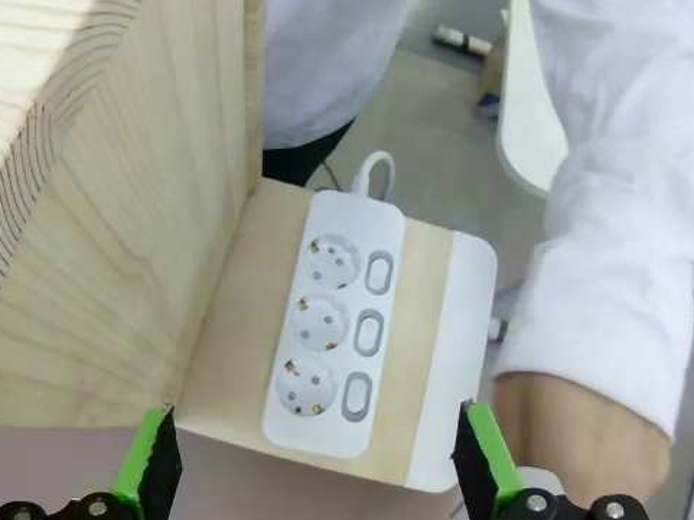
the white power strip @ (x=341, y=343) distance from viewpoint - 33.0 centimeters.
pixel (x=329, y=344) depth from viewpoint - 32.8 centimeters.
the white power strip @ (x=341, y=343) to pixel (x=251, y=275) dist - 8.9 centimeters.
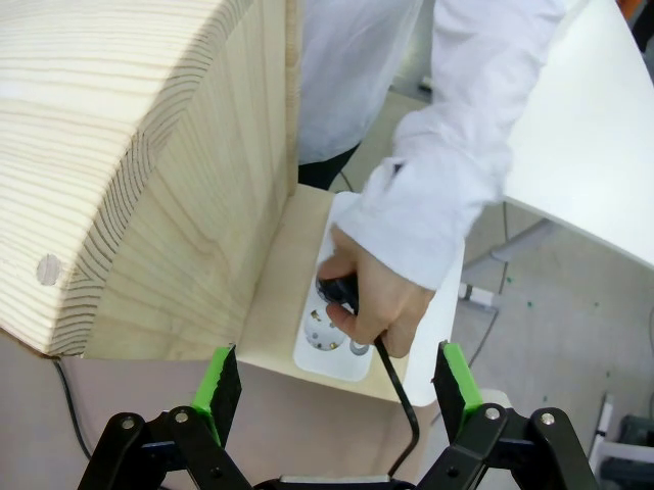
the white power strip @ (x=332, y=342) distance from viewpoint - 31.1 centimeters.
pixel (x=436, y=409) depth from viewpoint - 39.6 centimeters.
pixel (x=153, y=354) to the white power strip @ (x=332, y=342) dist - 19.1 centimeters.
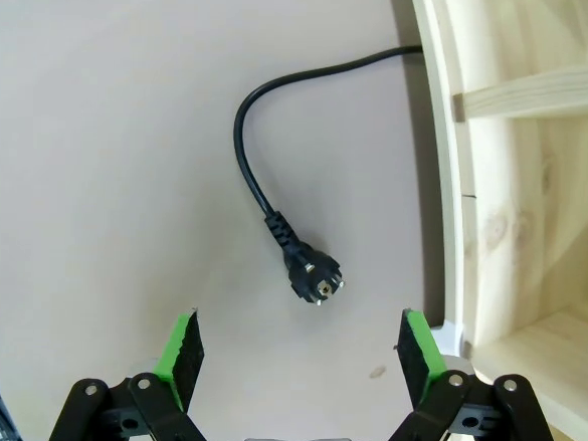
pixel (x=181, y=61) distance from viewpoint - 24.1 centimeters.
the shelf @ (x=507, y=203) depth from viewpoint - 23.3 centimeters.
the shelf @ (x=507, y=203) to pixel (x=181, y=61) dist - 25.9 centimeters.
